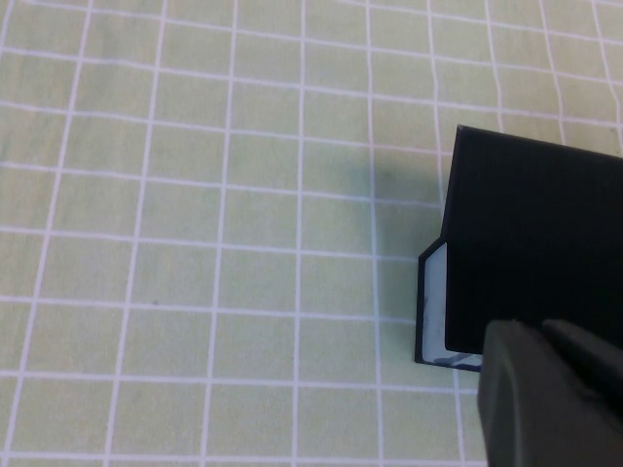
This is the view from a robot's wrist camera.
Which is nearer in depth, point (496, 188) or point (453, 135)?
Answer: point (496, 188)
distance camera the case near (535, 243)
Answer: 33.9 centimeters
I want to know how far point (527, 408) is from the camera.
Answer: 7.8 centimeters
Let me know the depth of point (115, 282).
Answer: 34.0 centimeters
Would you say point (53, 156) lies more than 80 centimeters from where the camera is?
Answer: no
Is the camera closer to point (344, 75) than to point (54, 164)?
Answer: no
